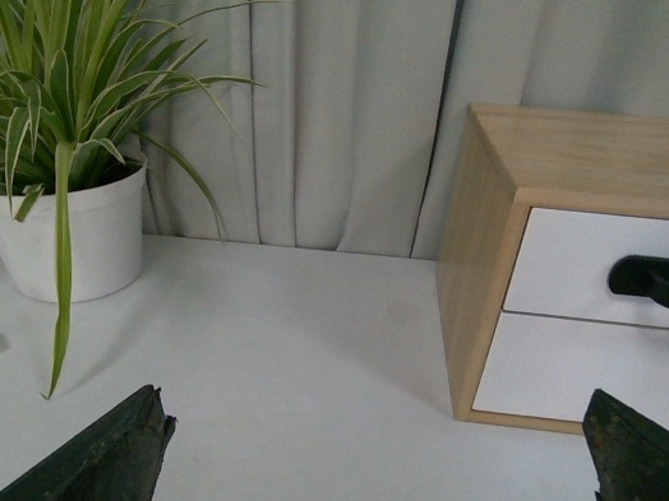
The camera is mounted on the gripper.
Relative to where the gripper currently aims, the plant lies 21.9 centimetres left and 2.4 centimetres up.
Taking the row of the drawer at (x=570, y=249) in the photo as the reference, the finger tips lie below it.
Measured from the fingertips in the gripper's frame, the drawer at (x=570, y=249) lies 15.3 centimetres right, 6.4 centimetres down and 22.8 centimetres forward.
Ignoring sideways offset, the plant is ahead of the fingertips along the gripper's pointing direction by 32.1 centimetres.
